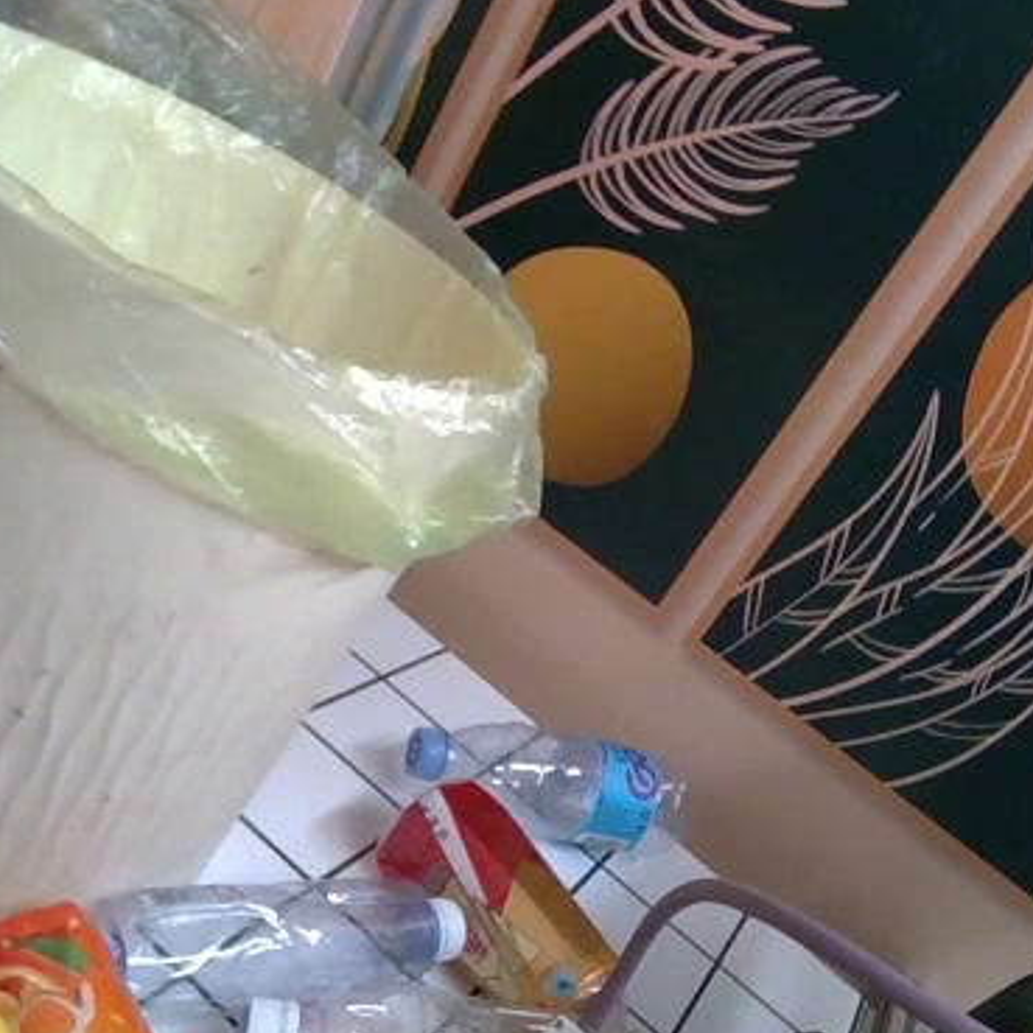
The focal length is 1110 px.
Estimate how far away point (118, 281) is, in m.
0.293
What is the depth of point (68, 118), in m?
0.468
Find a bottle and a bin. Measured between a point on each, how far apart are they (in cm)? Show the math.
Bottle: at (592, 793), depth: about 70.3 cm
Bin: at (144, 373), depth: about 30.7 cm
Difference across the image: about 21.3 cm
Depth difference = 70.3 - 30.7 = 39.6 cm
Straight-line distance = sqrt(difference across the image^2 + depth difference^2) = sqrt(21.3^2 + 39.6^2) = 45.0 cm
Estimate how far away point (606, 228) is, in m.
0.807
